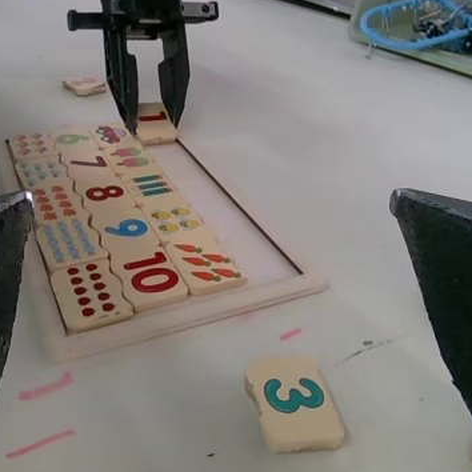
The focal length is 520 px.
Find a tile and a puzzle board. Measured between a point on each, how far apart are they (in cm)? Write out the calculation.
Tile: at (300, 420), depth ≈ 17.7 cm
Puzzle board: at (131, 210), depth ≈ 28.2 cm
Offset across the image ≈ 9.2 cm
Depth offset = 28.2 - 17.7 = 10.5 cm
Total distance = √(offset across the image² + depth offset²) = √(9.2² + 10.5²) = 14.0 cm
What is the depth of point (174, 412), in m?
0.18
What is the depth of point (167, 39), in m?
0.37
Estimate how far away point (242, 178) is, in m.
0.32
